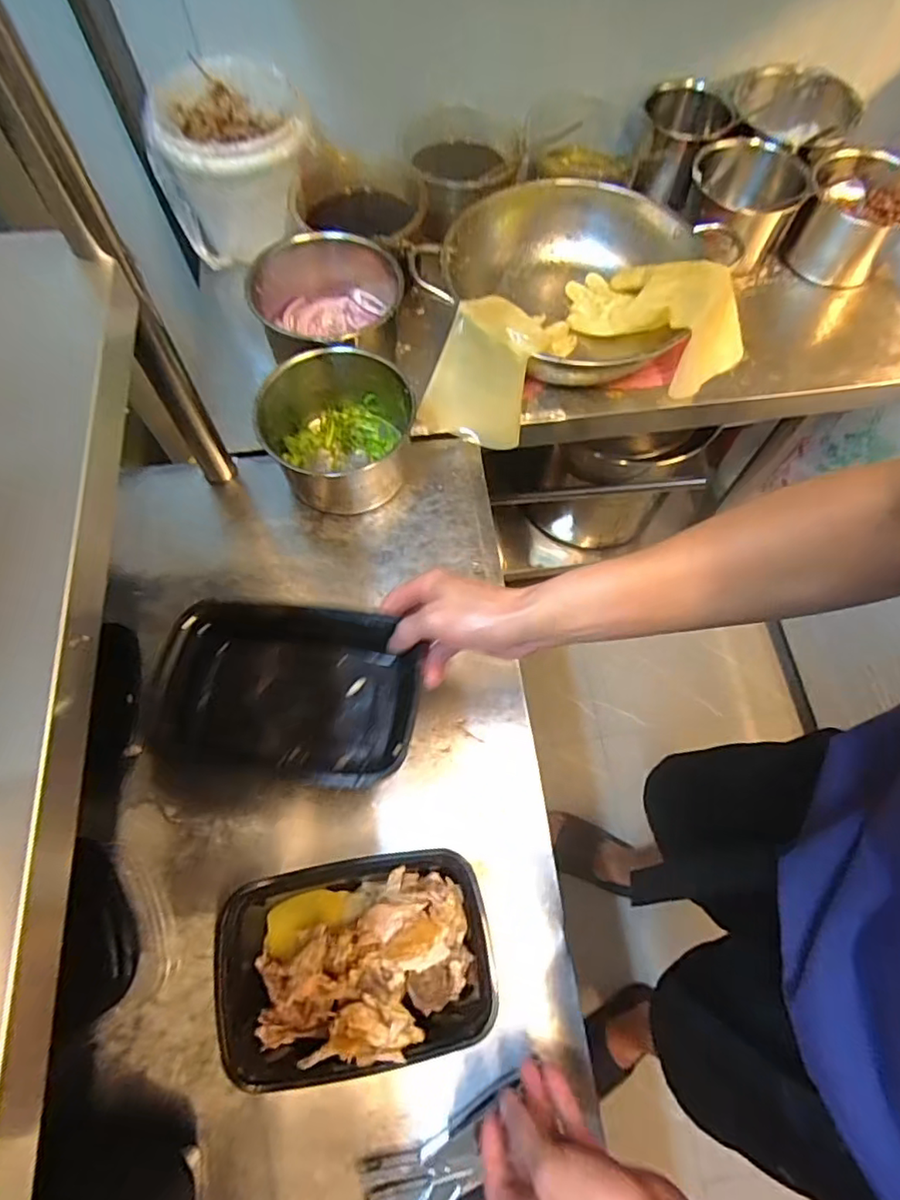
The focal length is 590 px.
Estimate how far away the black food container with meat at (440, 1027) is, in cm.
48.8
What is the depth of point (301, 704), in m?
0.466
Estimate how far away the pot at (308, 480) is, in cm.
68.8
